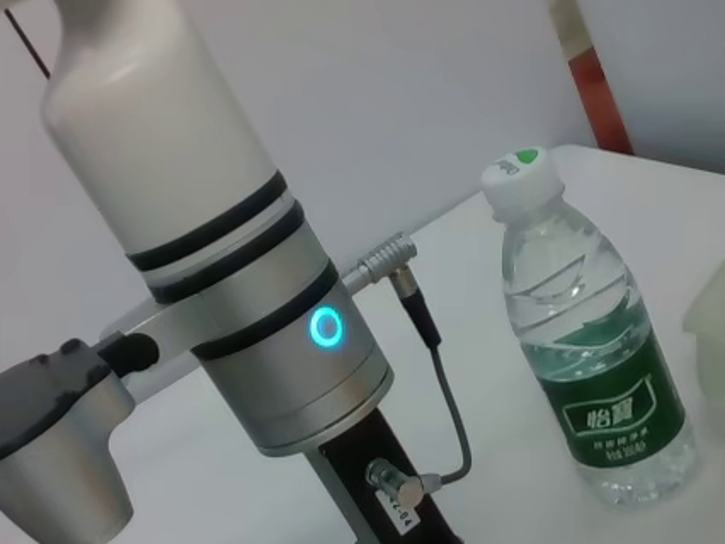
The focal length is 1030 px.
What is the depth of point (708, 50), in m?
0.764
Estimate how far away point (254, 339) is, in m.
0.324
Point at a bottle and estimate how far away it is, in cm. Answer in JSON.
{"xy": [577, 315], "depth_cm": 45.5}
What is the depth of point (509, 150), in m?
0.961
